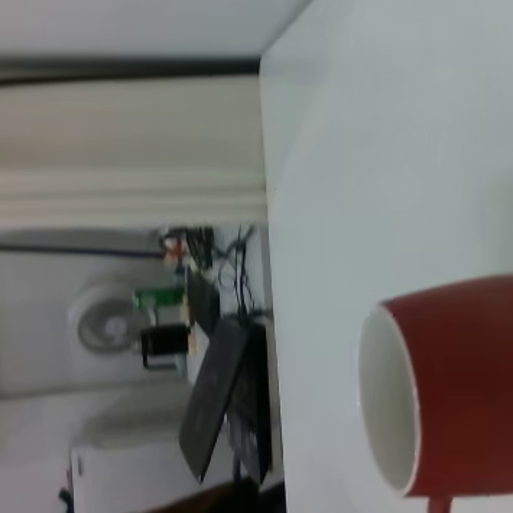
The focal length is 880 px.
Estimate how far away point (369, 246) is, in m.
0.654
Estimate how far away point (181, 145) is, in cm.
96.1
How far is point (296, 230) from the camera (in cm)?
86.3
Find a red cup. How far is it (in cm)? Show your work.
Location: (487, 377)
Endpoints: (487, 278), (487, 494)
Size in pixels = 494 − 278 = 216 px
Real size ≈ 8.7 cm
Distance from the camera = focal length × real size / size in pixels = 880 × 8.7 / 216 = 35.4 cm
